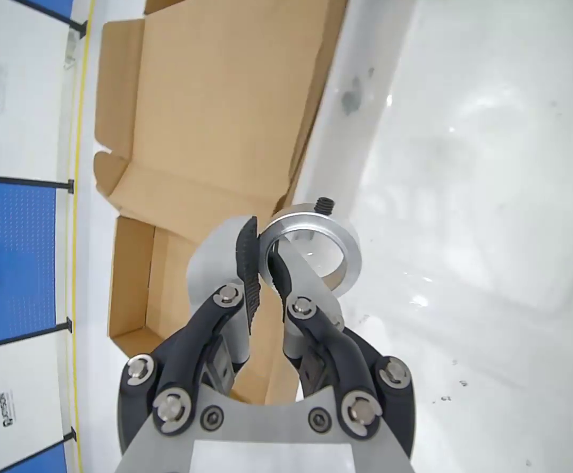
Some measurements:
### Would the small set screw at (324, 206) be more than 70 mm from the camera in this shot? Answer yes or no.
yes

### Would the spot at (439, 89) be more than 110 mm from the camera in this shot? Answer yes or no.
yes

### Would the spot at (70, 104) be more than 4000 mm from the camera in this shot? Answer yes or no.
no

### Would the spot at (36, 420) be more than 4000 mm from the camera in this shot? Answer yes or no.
no

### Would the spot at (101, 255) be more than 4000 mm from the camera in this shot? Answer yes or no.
no

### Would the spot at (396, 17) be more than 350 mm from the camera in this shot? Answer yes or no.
no

